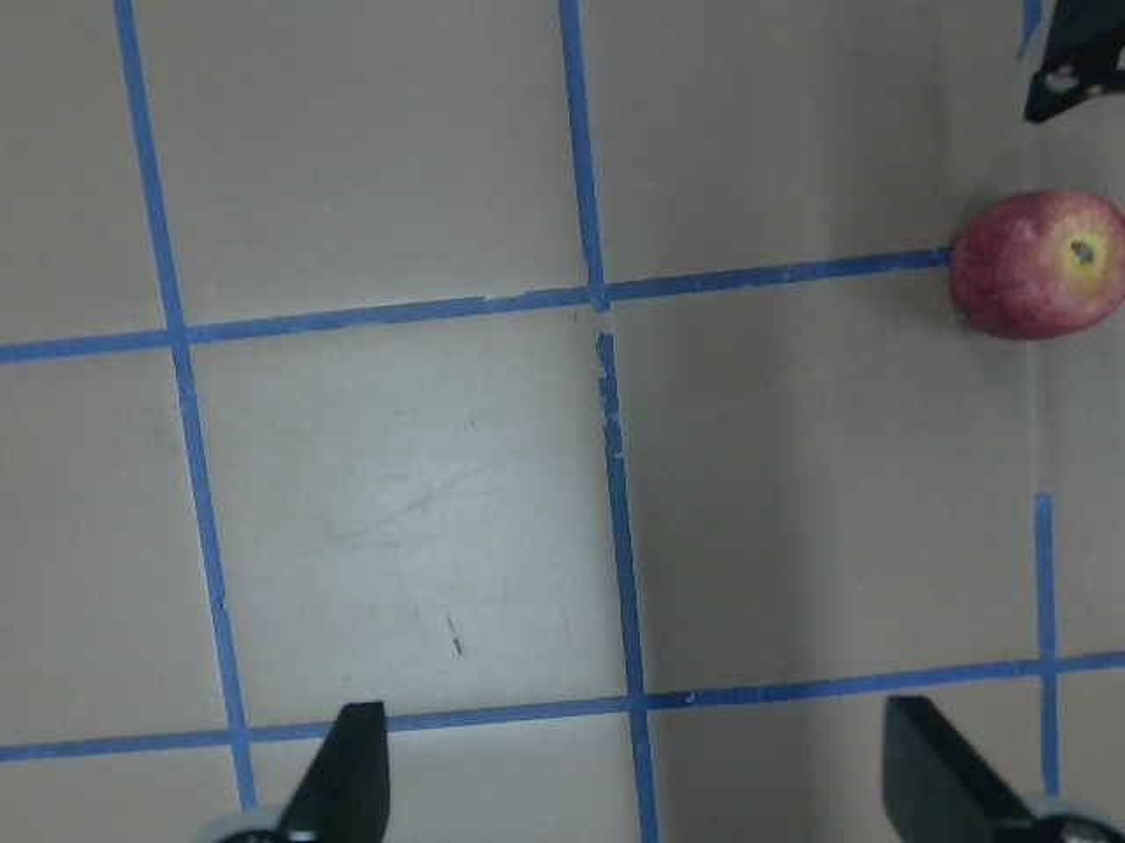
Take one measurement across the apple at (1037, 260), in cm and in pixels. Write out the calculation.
Real size ≈ 7.1 cm
Opposite edges: (1037, 192), (1037, 338)
Size in pixels = 338 − 192 = 146 px
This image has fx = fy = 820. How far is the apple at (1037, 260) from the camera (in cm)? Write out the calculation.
Distance from the camera = focal length × real size ÷ size in pixels = 820 × 7.1 ÷ 146 = 39.9 cm
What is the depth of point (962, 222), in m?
0.445
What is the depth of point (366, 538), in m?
0.473
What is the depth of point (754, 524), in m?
0.467
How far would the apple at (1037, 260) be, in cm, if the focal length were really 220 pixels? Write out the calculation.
Distance from the camera = focal length × real size ÷ size in pixels = 220 × 7.1 ÷ 146 = 10.7 cm
